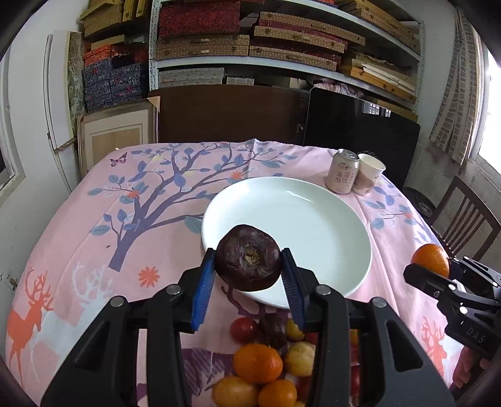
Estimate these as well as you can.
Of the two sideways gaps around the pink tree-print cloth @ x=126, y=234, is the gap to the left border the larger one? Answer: No
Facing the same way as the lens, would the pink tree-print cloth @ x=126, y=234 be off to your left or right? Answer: Left
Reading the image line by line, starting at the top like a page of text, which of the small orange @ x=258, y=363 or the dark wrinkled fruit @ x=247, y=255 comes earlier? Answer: The dark wrinkled fruit
